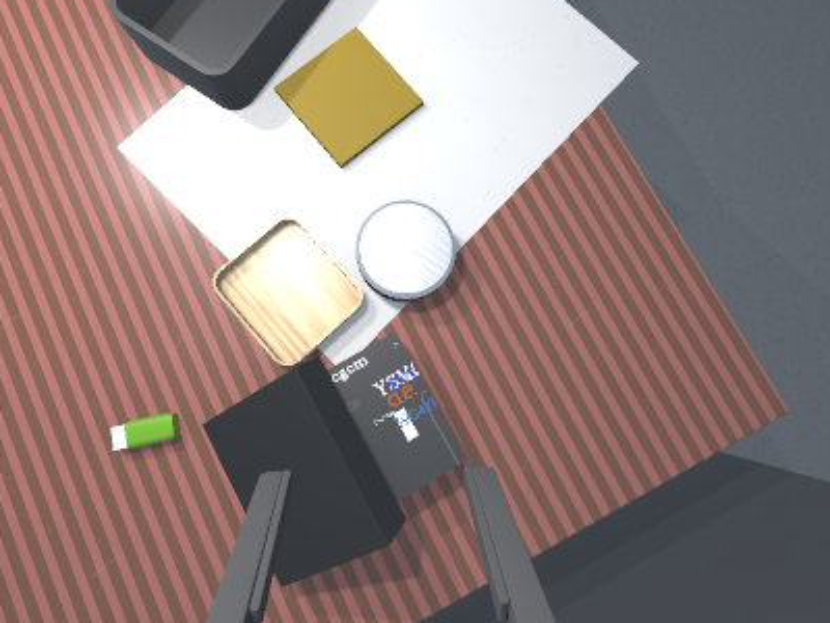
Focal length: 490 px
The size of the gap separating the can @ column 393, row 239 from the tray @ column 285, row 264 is 7 millimetres.
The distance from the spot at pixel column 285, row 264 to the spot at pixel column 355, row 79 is 187 millimetres.
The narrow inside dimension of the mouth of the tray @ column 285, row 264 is 90 millimetres.
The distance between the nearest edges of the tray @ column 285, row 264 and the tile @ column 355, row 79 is 64 millimetres.
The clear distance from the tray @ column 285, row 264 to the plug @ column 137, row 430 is 92 millimetres.
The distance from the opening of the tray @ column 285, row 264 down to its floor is 14 millimetres.
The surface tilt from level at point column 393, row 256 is 0 degrees.
